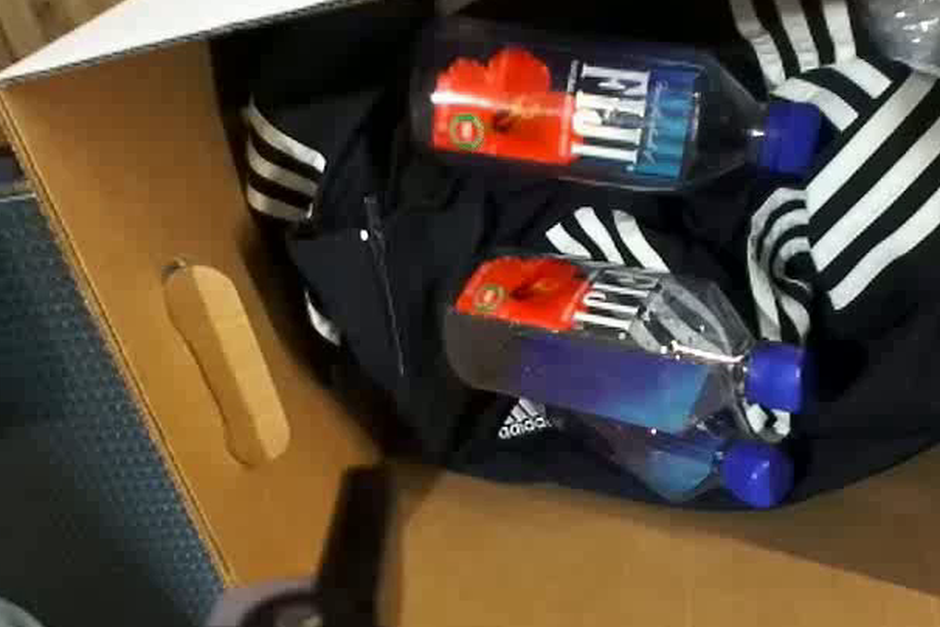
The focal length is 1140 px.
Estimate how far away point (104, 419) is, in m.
1.937
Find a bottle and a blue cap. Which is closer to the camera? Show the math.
Bottle: pixel (610, 112), depth: about 48.6 cm
Blue cap: pixel (754, 469), depth: about 54.1 cm
Compare the depths: 48.6 < 54.1
Closer: bottle
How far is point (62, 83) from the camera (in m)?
0.442
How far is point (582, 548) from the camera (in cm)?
60.5
